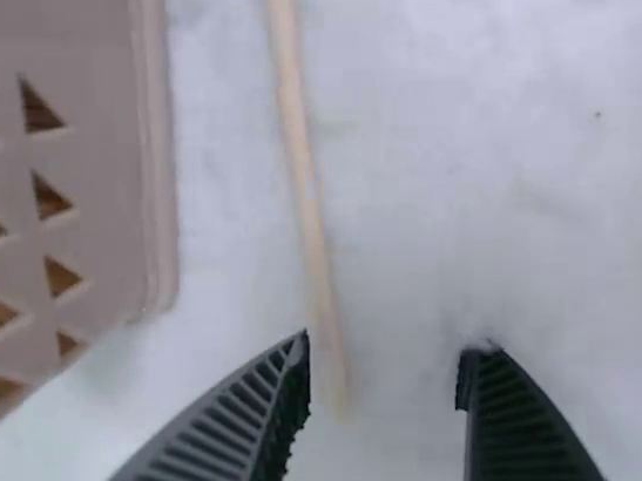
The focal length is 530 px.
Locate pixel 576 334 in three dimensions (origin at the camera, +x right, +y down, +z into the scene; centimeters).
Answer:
(5.9, 2.2, 12.2)

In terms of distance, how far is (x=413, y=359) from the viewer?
134 mm

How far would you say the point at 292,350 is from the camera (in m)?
0.123

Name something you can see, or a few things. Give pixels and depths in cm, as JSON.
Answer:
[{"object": "table", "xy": [495, 150], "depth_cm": 11.3}, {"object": "single wooden chopstick", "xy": [303, 198], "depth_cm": 12.6}, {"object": "basket", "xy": [61, 139], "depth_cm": 11.6}]

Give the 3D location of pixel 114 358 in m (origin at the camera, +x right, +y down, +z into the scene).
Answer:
(-0.062, 0.035, 0.162)

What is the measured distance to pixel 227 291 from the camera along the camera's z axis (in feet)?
0.472

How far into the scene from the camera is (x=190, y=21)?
0.398 ft

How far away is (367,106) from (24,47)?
0.068 metres

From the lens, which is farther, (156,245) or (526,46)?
(156,245)

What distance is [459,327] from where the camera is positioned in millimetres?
128

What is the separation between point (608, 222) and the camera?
112 mm

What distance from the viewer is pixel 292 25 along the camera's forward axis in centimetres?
11.3

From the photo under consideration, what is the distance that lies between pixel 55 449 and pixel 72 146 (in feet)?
0.387

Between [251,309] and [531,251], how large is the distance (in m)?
0.072

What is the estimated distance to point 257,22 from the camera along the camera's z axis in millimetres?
118
